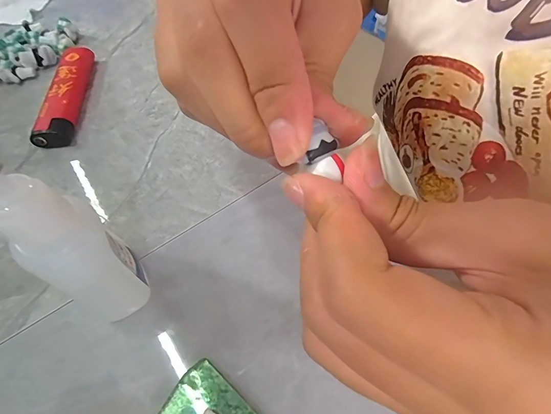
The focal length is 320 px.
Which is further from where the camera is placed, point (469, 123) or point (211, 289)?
point (469, 123)

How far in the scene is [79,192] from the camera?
0.159 m

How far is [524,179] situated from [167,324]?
0.640 ft

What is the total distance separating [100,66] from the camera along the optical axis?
8.37 inches

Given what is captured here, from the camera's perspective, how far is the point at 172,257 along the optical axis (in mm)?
140

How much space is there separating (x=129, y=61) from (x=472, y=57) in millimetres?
208

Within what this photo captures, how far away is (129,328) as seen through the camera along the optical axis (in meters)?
0.125

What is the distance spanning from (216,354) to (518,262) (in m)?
0.099

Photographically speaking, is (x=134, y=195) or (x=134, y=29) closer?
(x=134, y=195)

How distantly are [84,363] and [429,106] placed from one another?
0.214 m

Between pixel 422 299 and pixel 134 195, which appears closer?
pixel 422 299

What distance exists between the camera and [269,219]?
0.148m

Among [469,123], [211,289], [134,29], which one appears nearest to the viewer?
[211,289]

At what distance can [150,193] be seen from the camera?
0.516 feet

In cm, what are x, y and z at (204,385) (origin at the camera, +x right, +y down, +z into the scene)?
(-2.4, 6.1, 11.1)

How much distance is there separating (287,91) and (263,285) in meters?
0.079

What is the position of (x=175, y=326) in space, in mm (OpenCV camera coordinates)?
(-39, 46, 125)

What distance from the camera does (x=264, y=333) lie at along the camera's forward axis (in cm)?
12.3

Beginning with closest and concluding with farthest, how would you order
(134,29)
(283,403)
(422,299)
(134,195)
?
1. (422,299)
2. (283,403)
3. (134,195)
4. (134,29)

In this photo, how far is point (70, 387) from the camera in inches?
4.47

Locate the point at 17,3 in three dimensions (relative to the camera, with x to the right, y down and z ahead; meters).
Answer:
(-0.205, -0.161, 0.256)

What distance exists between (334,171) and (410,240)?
0.028m

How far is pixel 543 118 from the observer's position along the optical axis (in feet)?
0.508
